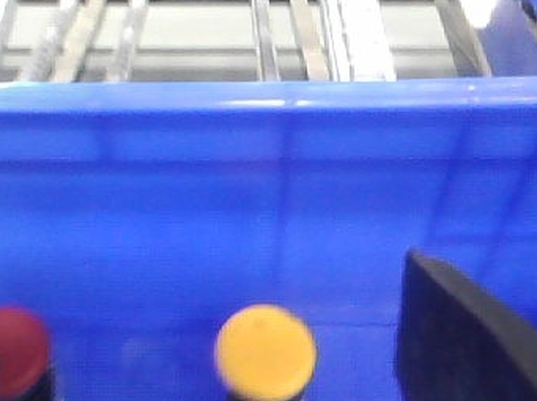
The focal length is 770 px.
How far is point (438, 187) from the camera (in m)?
0.30
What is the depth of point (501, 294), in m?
0.35
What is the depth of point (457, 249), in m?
0.33
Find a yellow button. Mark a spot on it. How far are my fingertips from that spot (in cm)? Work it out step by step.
Where the fingertips would meet: at (194, 324), depth ≈ 11.7 cm
Yellow button: at (266, 353), depth ≈ 29.5 cm
Forward = object depth − fingertip depth = 29.5 − 11.7 = 17.8 cm
Right of the fingertips ≈ 2.9 cm
Down from the fingertips ≈ 5.9 cm
Straight-line distance = √(forward² + right² + down²) = √(17.8² + 2.9² + 5.9²) = 19.0 cm
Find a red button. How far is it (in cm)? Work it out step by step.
Location: (21, 343)
Opposite edges: (18, 309), (23, 392)
Apparent span = √((23 − 18)² + (392 − 309)²) = 83 px
True span ≈ 3.2 cm
Distance = focal length × true span ÷ apparent span = 770 × 3.2 ÷ 83 = 29.7 cm
